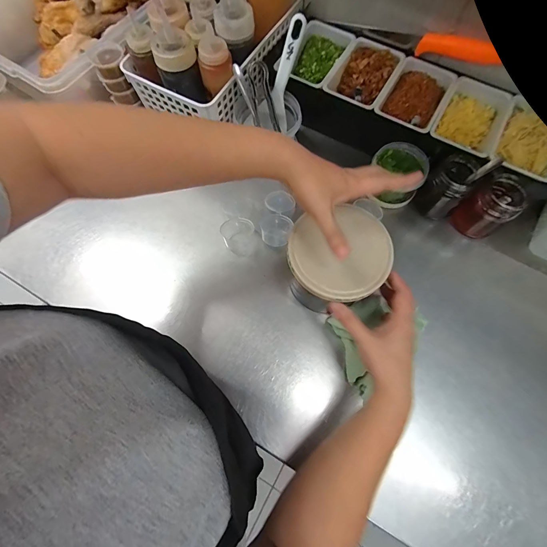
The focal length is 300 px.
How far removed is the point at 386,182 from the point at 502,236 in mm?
369

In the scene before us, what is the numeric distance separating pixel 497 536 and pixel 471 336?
0.238 meters

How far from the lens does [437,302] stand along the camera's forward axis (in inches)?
18.10

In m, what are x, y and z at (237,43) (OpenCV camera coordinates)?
(-0.053, -0.343, 0.451)

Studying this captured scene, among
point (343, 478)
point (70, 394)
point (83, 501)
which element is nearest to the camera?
point (83, 501)

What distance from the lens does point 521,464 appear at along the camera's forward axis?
388 millimetres

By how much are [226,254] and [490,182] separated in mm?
409

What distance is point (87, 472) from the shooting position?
0.150 m

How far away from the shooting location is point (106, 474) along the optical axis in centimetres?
15.8

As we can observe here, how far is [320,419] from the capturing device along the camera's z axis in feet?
1.328

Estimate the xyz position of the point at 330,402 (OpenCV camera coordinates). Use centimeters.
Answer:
(7.8, 17.4, 41.0)

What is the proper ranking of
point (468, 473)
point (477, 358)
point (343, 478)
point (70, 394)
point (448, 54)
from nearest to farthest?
1. point (70, 394)
2. point (343, 478)
3. point (468, 473)
4. point (477, 358)
5. point (448, 54)

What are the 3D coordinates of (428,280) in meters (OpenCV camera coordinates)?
(0.242, 0.010, 0.473)

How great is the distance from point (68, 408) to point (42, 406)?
0.040 ft

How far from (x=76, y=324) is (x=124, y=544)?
124 mm

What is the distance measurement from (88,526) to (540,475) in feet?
1.673

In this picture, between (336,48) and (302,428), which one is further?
(336,48)

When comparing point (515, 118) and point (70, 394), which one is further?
point (515, 118)

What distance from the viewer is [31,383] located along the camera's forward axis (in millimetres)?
159

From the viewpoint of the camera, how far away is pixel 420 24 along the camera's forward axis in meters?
0.527

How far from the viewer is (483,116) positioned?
48.9 cm

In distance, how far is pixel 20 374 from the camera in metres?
0.156
